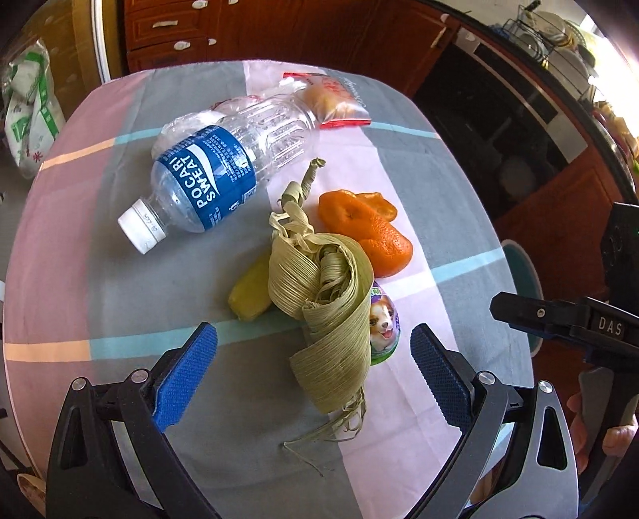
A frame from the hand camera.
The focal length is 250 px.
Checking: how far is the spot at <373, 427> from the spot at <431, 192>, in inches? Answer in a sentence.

In the real scene, the spot at <373, 427> and the spot at <431, 192> are separated by 9.8 in, point to point.

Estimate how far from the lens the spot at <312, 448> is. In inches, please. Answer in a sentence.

The z-distance from the camera to the spot at <312, 448> is 5.0 in.

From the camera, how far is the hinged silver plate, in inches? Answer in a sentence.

I can't find the hinged silver plate in this picture.

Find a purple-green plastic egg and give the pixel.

<383, 323>

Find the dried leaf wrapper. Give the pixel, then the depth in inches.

<328, 303>, 4.8 in

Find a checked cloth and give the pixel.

<447, 208>

